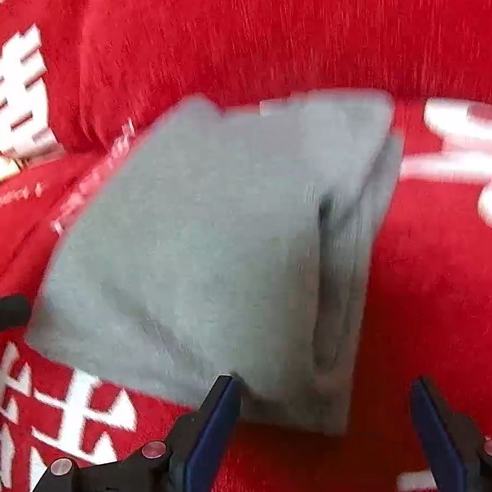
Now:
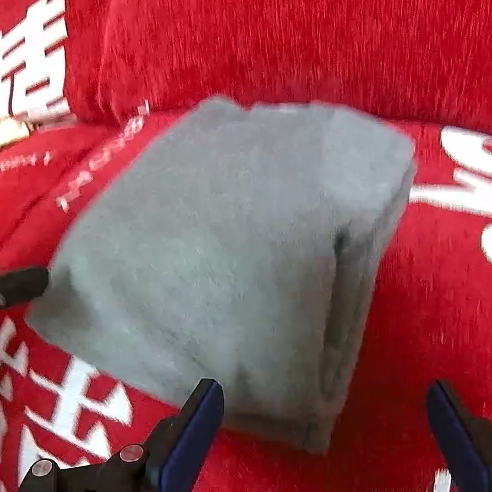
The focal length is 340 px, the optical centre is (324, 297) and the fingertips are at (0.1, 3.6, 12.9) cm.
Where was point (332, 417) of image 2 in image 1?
[345, 394]
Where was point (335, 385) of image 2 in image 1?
[338, 358]
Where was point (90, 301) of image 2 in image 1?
[84, 309]
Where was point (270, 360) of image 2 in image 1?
[266, 342]
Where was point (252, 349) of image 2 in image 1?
[246, 334]
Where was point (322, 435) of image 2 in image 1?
[337, 415]
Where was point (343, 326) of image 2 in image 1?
[340, 295]
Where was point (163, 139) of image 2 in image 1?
[145, 146]
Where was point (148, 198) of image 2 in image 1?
[134, 200]
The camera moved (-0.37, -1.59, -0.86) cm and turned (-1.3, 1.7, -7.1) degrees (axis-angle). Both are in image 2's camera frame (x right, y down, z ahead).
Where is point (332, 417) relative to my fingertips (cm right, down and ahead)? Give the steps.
In image 1: (345, 394)
Lens distortion: too large to triangulate
Depth by eye ~ 14.6 cm
Right of the camera ~ 0.4 cm
Down from the camera ~ 5.4 cm
From the fingertips = (right, down, depth) - fingertips = (0.4, 5.4, 14.6) - (0.1, 3.6, 12.9) = (0.3, 1.8, 1.7) cm
Would the fingertips close on that exact spot? no
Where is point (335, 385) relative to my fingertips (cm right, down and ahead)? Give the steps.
In image 1: (338, 358)
Lens distortion: small
Corrected for the turn = (338, 358) rotated by (1.3, -1.7, 7.1) degrees = (321, 351)
Shift in y = 351 - 385 = -34 px
Pixels from centre = 351 - 297 = 54 px
Depth = (focal length * move down - pixels from centre * move ahead) / shift = (340 * (-1.59) - 54 * (-0.86)) / (-34) = (-540.6 - (-46.44)) / (-34) = -494.16 / (-34) = 14.5 cm
Right of the camera = (x - centre x) * depth / focal length = (335 - 324) * 14.5 / 340 = 0.5 cm
Down from the camera = (y - centre y) * depth / focal length = (385 - 297) * 14.5 / 340 = 3.8 cm
From the fingertips = (right, down, depth) - fingertips = (0.5, 3.8, 14.5) - (0.1, 3.6, 12.9) = (0.4, 0.2, 1.6) cm
Would the fingertips close on that exact spot? no
